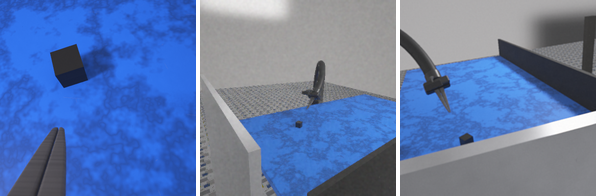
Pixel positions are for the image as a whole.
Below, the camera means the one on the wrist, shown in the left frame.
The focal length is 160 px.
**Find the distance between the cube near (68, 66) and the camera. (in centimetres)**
19.4 centimetres

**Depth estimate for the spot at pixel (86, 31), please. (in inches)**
10.2 inches

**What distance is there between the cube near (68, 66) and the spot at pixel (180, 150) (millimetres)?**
165 millimetres

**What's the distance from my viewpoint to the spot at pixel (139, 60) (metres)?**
0.230 metres

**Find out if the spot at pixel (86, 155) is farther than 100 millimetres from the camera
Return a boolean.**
true

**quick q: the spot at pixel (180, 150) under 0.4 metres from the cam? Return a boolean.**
true

